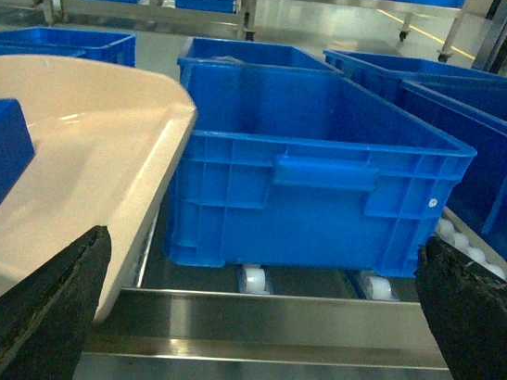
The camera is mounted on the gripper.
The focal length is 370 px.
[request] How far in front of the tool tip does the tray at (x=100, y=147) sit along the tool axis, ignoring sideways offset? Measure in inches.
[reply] about 7.5 inches
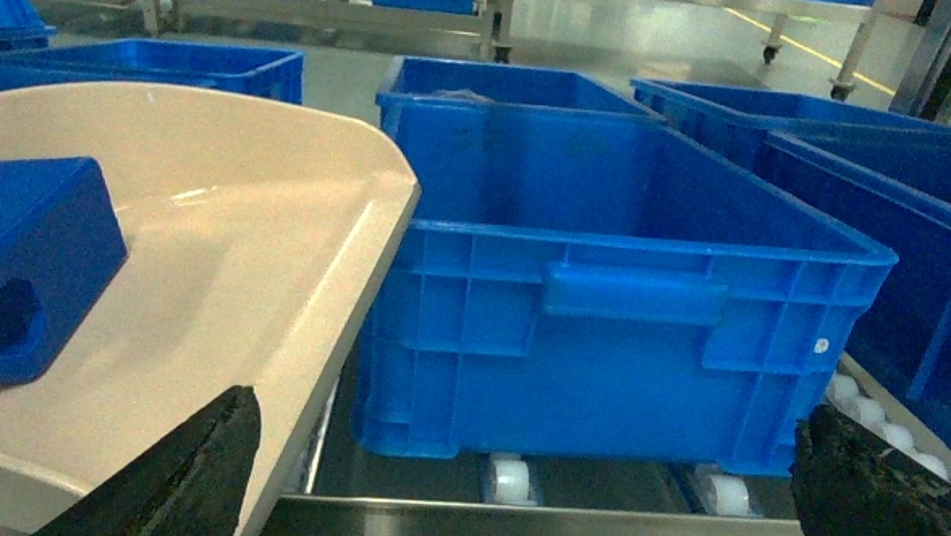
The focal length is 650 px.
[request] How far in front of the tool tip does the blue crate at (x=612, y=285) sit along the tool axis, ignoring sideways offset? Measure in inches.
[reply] about 9.4 inches
